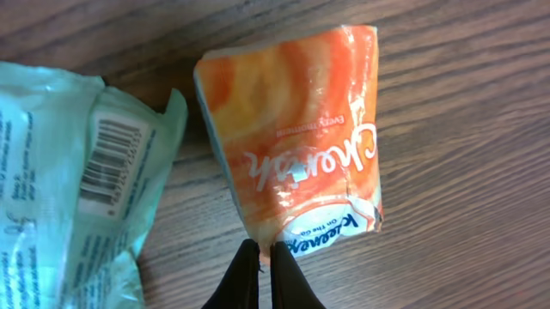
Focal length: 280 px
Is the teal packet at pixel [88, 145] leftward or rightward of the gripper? Left, no doubt.
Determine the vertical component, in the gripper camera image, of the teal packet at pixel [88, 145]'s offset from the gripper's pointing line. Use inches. Approximately 1.6 inches up.
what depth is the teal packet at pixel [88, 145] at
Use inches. Close to 3.1 inches.
